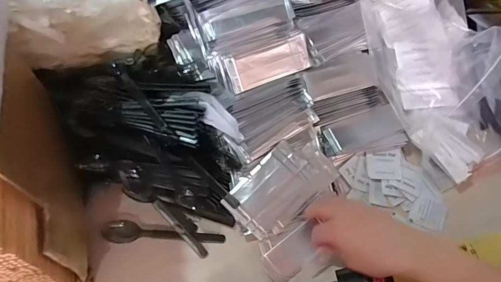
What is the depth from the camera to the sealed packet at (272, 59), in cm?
51.0
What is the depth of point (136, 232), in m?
0.499
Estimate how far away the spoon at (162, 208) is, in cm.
49.4
